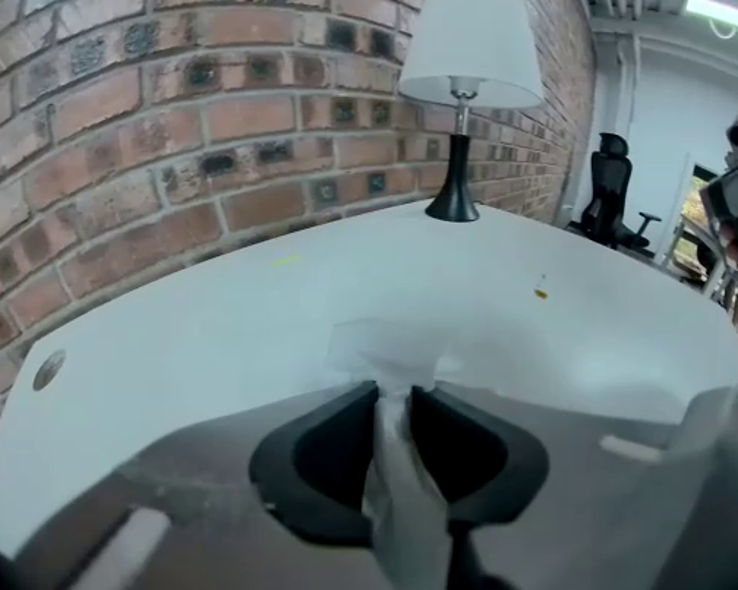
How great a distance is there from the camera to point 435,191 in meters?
0.459

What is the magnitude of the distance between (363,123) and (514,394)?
1.271 feet

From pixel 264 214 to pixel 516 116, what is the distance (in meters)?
0.823

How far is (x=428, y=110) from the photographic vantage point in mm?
336

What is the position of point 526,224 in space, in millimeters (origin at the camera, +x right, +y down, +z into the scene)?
(268, -116, 313)

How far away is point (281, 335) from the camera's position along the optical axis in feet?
0.521

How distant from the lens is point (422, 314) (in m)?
0.169

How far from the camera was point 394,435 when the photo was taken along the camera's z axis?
0.347 feet

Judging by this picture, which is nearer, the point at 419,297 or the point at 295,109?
the point at 419,297

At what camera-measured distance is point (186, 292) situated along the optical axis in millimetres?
207

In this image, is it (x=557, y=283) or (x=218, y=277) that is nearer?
(x=557, y=283)

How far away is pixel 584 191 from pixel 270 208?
344.3 cm

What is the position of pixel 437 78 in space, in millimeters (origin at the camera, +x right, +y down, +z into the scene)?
(85, -280, 201)

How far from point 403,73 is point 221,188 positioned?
28.3 cm

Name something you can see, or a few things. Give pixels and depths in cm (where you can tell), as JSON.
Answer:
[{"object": "black-stemmed lamp", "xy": [463, 50]}, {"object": "small yellow crumb", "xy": [541, 292], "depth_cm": 17.6}, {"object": "crumpled white tissue", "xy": [384, 352], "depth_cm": 13.9}]

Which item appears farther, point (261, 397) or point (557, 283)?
point (557, 283)

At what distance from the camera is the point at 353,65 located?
0.227m

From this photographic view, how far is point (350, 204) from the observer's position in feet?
1.170
